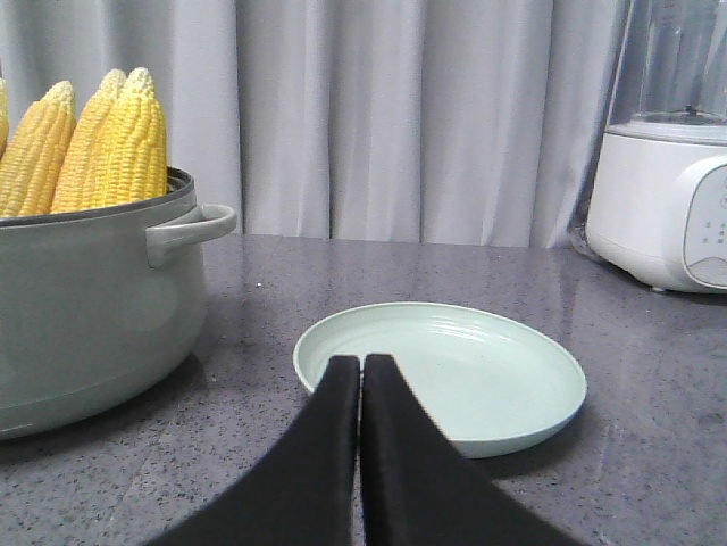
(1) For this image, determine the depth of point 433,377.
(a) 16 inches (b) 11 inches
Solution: a
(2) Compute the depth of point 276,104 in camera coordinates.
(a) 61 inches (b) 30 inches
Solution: b
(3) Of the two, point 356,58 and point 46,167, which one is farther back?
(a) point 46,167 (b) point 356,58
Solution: b
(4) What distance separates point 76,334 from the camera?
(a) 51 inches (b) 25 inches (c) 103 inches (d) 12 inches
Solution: d
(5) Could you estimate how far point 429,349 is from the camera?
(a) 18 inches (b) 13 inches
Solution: a
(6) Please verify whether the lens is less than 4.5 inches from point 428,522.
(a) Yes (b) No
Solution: a
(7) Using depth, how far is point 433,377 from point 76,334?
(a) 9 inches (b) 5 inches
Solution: a
